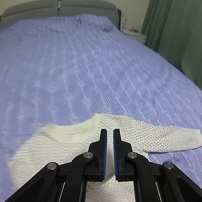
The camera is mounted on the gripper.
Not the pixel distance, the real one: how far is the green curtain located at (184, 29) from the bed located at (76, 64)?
1599 millimetres
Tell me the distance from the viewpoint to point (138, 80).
495 millimetres
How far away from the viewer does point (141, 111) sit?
374 millimetres
